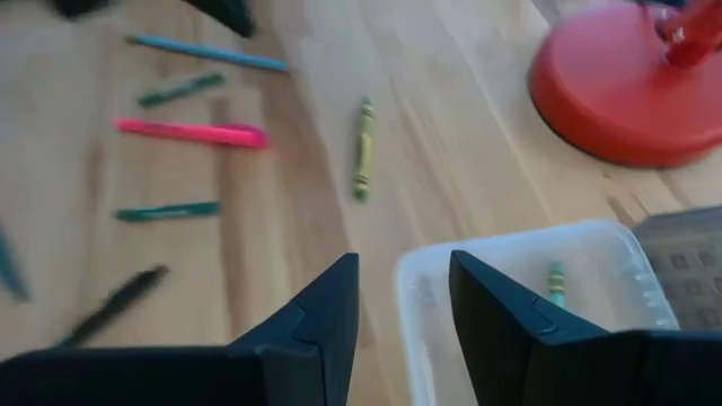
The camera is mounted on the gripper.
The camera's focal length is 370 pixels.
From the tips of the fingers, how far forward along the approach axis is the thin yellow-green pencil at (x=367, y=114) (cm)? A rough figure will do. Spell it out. Twenty centimetres.
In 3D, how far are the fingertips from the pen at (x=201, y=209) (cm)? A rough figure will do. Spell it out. Twenty centimetres.
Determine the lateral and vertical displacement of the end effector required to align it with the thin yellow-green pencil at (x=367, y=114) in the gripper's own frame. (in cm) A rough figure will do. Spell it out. Left one centimetre, up two centimetres.
